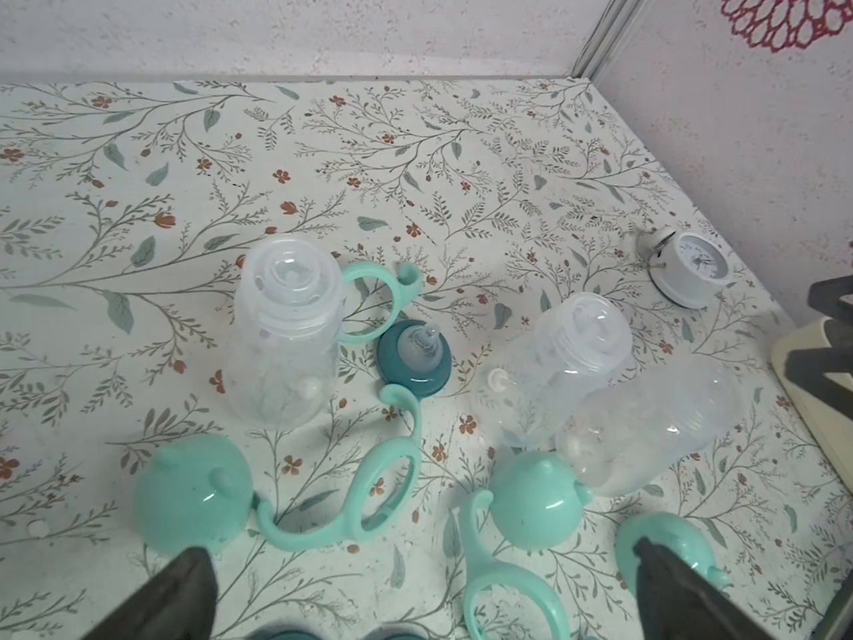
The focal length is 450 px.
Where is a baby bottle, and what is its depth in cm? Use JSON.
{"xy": [559, 362], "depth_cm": 29.9}
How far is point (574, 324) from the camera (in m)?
0.29
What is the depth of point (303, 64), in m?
0.56
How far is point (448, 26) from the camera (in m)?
0.62
